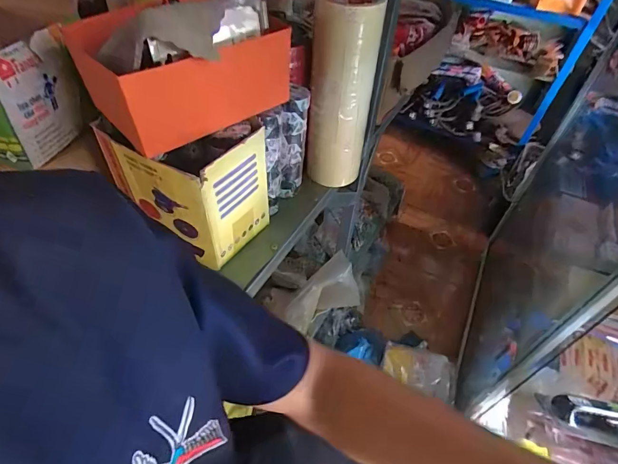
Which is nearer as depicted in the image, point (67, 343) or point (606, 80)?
point (67, 343)

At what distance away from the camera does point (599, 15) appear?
4.497 ft

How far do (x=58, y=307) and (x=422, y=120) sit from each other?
193.6 cm

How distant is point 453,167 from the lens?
6.133ft

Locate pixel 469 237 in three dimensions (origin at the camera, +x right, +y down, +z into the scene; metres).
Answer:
(0.801, 0.027, 1.896)

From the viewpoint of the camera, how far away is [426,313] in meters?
1.346

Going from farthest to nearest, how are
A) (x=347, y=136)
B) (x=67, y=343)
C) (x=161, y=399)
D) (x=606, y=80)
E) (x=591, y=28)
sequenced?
(x=606, y=80) > (x=591, y=28) > (x=347, y=136) > (x=161, y=399) > (x=67, y=343)

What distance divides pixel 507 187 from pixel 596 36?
628mm

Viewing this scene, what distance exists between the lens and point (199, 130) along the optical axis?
1.581 feet

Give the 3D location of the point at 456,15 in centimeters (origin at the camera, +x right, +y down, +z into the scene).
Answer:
(37.3, -54.6, 96.1)

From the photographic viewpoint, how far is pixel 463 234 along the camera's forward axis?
189.8cm

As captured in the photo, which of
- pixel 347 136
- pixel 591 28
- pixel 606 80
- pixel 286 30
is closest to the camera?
pixel 286 30

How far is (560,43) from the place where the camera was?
5.543ft

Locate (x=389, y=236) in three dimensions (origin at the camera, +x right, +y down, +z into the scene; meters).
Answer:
(0.363, 0.020, 1.710)

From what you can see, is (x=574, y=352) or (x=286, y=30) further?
(x=574, y=352)

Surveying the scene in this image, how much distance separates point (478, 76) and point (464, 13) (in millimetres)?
400

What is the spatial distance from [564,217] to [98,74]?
1.222 metres

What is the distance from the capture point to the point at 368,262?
1.447 metres

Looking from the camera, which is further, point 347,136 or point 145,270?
point 347,136

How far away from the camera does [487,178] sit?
5.995 feet

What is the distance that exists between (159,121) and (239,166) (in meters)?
0.106

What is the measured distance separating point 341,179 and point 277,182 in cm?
13.0

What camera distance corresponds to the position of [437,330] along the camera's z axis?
1.324 m
